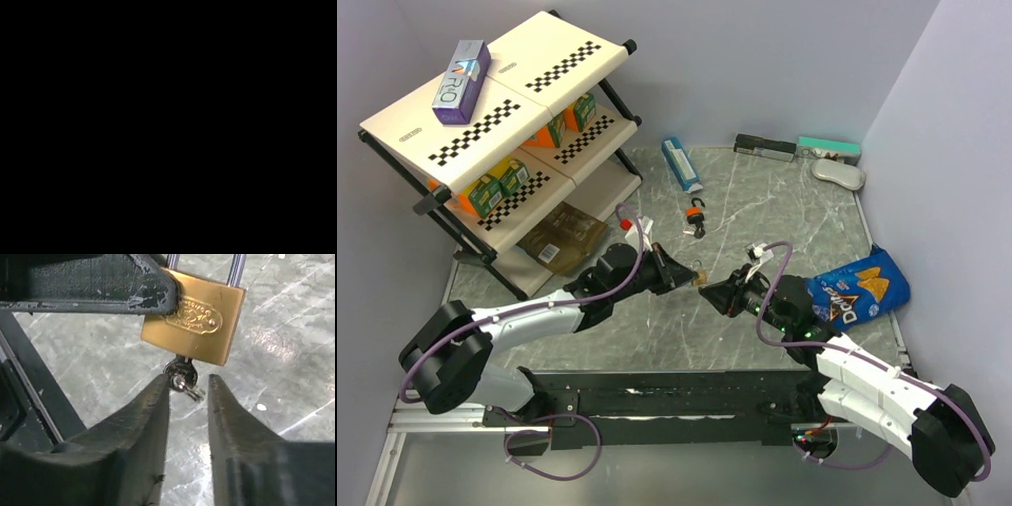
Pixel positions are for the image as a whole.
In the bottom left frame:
The padlock at x=193, y=322 is at a depth of 13.6 centimeters.
The horizontal offset in the image from the tool tip to the padlock at x=193, y=322 is 0.2 centimeters to the right.
Relative to the jaws, the side-to-side position of the tiny dark key at x=184, y=378 is 0.2 centimeters to the left.
